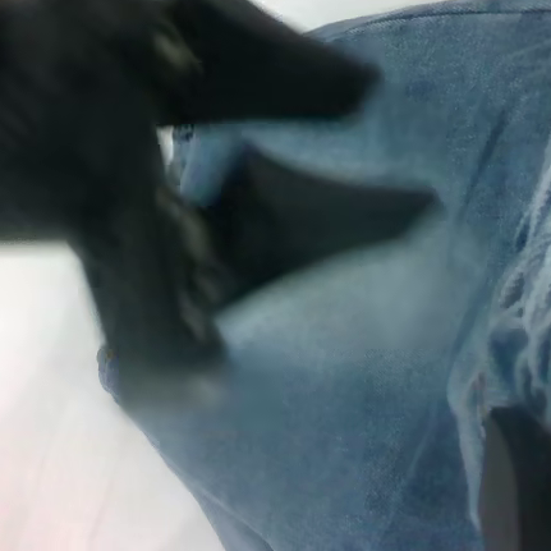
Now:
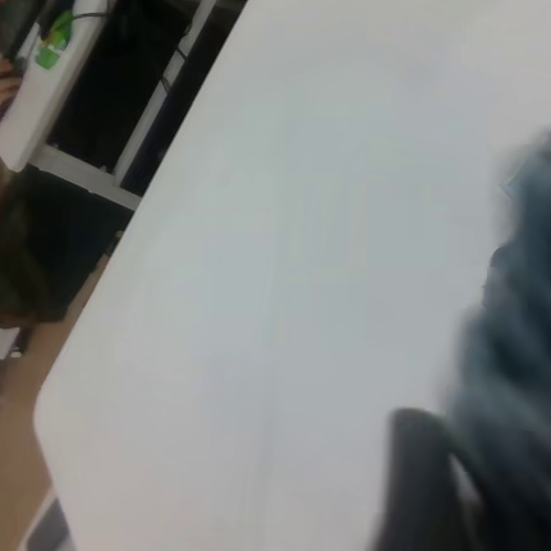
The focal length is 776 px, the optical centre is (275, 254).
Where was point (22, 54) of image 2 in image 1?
out of view
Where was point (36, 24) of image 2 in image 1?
out of view
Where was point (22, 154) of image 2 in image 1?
out of view
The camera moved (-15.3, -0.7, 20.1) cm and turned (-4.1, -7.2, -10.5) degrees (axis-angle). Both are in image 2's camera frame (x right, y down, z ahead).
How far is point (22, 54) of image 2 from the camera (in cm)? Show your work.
Match in image 1: out of view, so can't triangulate
Depth: about 158.1 cm
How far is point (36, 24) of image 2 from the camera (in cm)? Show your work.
Match in image 1: out of view, so can't triangulate
Depth: about 156.6 cm
